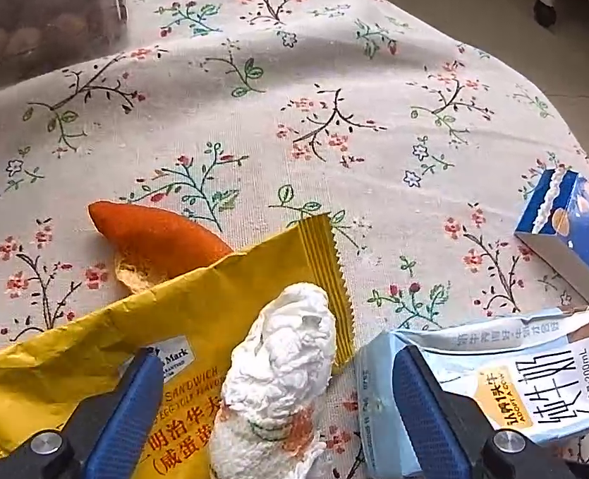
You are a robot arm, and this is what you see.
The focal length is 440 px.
Guess how far the flattened milk carton at column 499, row 388 is from the lens.
=> About 0.14m
Camera distance of the crumpled white tissue at column 277, row 417?
=> About 0.11m
Say the depth of the flowered tablecloth at column 217, row 99.
=> About 0.20m
I'm trying to tell which is farther from the camera, the orange peel at column 154, row 233 or the yellow sandwich-biscuit wrapper at column 113, row 364.
=> The orange peel
What's the range from the camera to pixel column 351, row 427?
=> About 0.15m
Estimate the distance that separates the flattened milk carton at column 499, row 388 and the yellow sandwich-biscuit wrapper at column 113, row 364.
=> About 0.13m
Please tell me whether pixel column 538, row 6 or pixel column 501, row 128 is farther from the camera.
=> Pixel column 538, row 6
Which is the more faraway one, pixel column 183, row 248 or pixel column 261, row 335?
=> Pixel column 183, row 248
